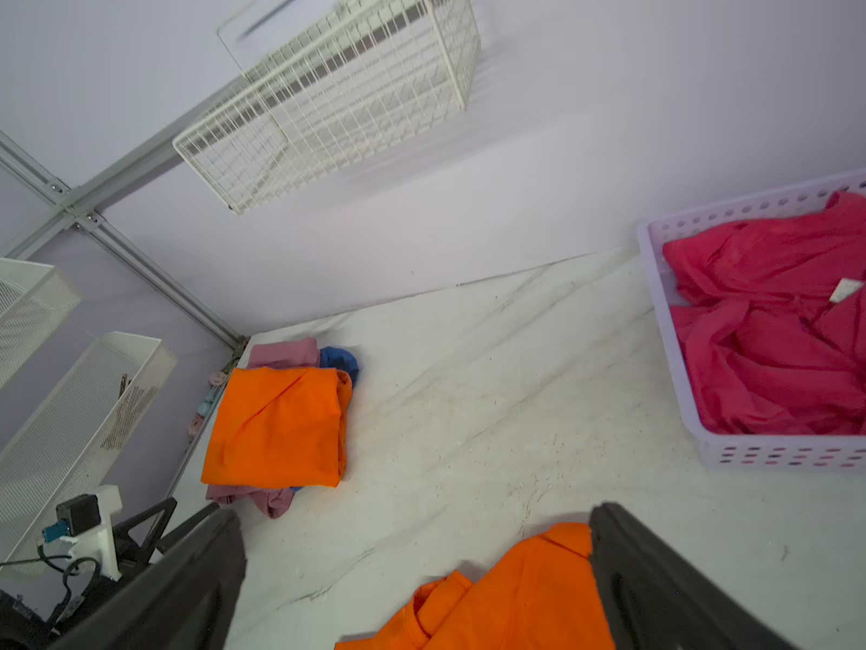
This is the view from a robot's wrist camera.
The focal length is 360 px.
sideways alignment to the hot pink t-shirt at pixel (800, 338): Right: 0.344m
